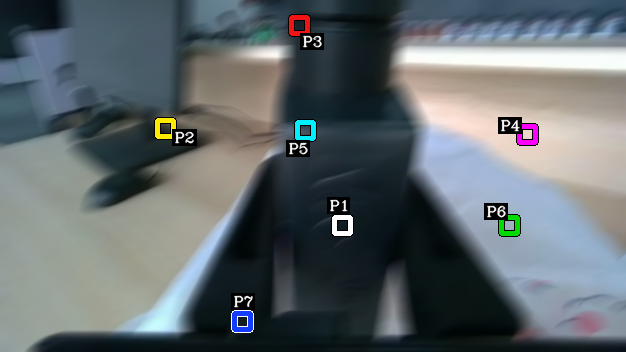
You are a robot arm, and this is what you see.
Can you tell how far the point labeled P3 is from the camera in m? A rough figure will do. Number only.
0.08
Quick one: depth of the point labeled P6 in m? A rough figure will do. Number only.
0.16
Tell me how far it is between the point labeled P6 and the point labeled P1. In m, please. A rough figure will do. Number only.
0.11
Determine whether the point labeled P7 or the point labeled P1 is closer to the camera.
point labeled P7
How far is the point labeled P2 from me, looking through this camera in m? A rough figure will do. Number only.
0.68
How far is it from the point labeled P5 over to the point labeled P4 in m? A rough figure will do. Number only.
0.44
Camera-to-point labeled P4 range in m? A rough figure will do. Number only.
0.42
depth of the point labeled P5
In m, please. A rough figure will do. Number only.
0.07
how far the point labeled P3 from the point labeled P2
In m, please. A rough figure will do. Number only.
0.68
